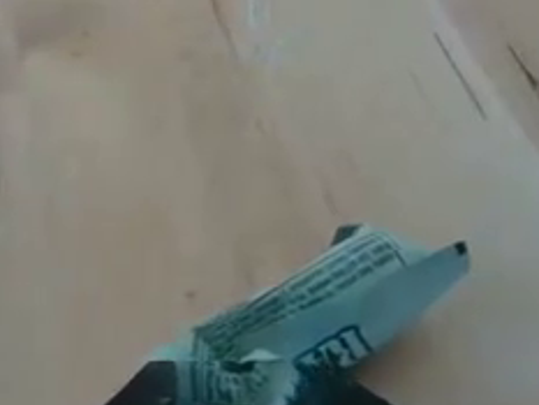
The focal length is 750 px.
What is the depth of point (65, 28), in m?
0.166
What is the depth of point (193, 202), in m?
0.135
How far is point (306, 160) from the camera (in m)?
0.138
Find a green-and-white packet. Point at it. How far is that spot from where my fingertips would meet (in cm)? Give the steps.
Where the fingertips would meet: at (242, 397), depth: about 11.0 cm
Green-and-white packet: at (359, 295), depth: about 10.3 cm
Ahead = object depth - fingertip depth = 10.3 - 11.0 = -0.7 cm
Right of the fingertips: about 1.6 cm
Down from the fingertips: about -1.5 cm
Total distance = sqrt(ahead^2 + right^2 + down^2) = sqrt((-0.7)^2 + 1.6^2 + (-1.5)^2) = 2.3 cm
